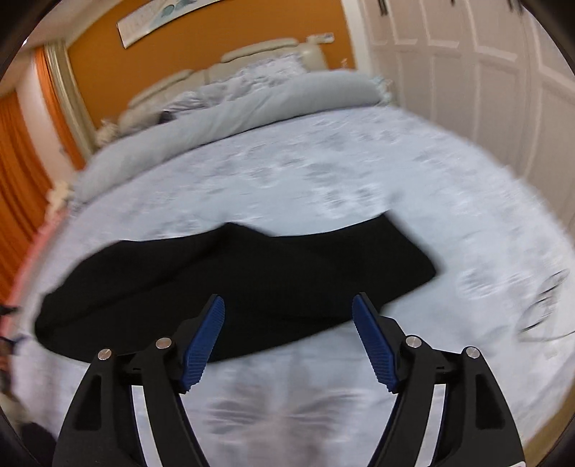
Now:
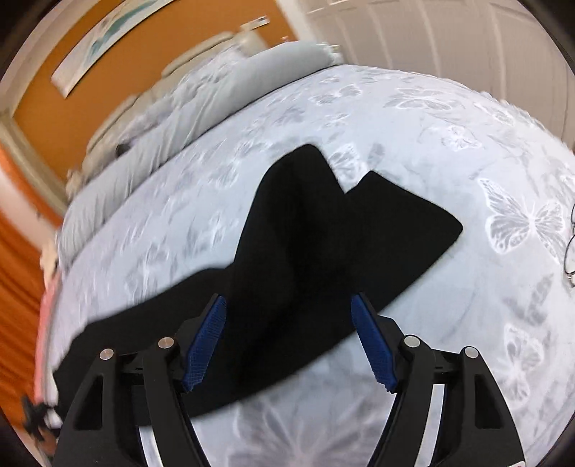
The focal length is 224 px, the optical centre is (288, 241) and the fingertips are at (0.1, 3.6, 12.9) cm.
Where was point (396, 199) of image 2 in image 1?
[396, 237]
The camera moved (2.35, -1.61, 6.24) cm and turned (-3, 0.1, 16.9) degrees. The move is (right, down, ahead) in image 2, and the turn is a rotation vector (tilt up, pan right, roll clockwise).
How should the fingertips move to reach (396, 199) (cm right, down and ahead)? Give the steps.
Same point in image 1: (396, 237)
Lens distortion: too large to triangulate
Estimated depth ≈ 19.1 cm
Right of the camera ≈ 10.1 cm
Down from the camera ≈ -4.0 cm
From the fingertips = (right, down, depth) − fingertips = (10.1, -4.0, 19.1) − (0.1, 3.6, 12.9) = (10.0, -7.6, 6.2) cm
Would the fingertips close on that exact spot? no
